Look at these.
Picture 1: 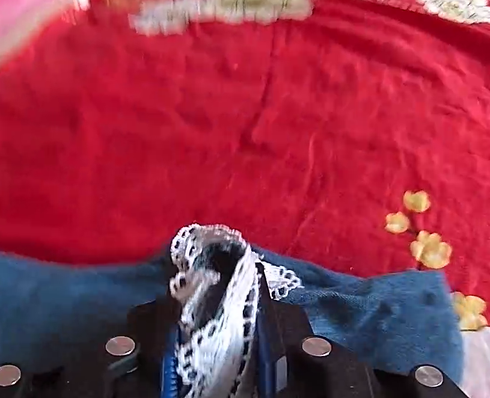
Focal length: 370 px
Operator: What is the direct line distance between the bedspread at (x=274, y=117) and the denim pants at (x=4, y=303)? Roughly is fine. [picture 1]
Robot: 21 cm
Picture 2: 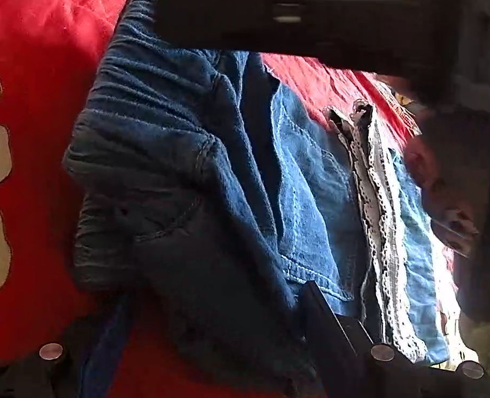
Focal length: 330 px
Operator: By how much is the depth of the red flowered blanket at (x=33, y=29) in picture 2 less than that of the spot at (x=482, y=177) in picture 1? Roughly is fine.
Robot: 8 cm
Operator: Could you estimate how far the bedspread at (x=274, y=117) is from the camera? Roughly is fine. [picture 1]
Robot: 24 cm
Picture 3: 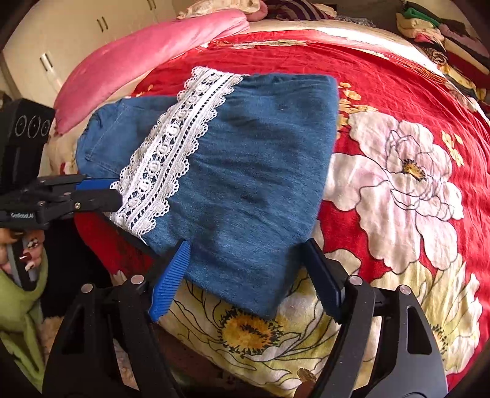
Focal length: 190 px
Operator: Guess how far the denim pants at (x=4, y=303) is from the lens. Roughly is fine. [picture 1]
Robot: 17 cm
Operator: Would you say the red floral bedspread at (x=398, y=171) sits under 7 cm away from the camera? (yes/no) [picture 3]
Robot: no
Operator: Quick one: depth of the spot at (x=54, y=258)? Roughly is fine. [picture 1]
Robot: 20 cm
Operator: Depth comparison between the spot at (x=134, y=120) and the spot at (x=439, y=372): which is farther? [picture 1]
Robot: the spot at (x=134, y=120)
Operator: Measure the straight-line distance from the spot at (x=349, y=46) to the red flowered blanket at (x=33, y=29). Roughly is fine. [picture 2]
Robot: 13 cm
